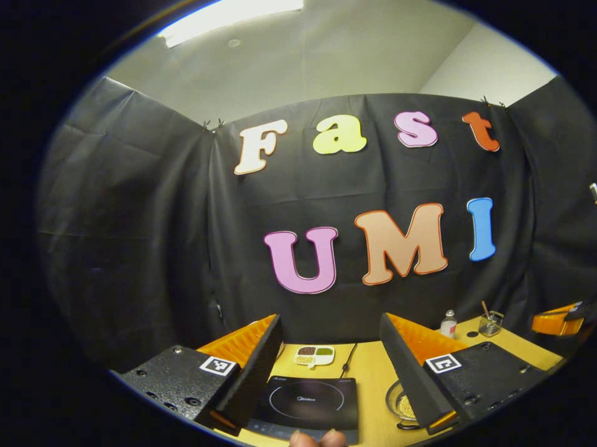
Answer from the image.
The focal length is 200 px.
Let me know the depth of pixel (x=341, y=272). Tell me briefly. 69.7 cm, roughly.
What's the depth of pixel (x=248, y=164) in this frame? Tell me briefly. Maybe 88.1 cm.
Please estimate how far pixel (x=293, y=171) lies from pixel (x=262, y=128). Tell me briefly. The distance is about 36.0 cm.
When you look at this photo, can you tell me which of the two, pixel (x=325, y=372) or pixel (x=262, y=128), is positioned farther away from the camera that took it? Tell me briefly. It's pixel (x=262, y=128).
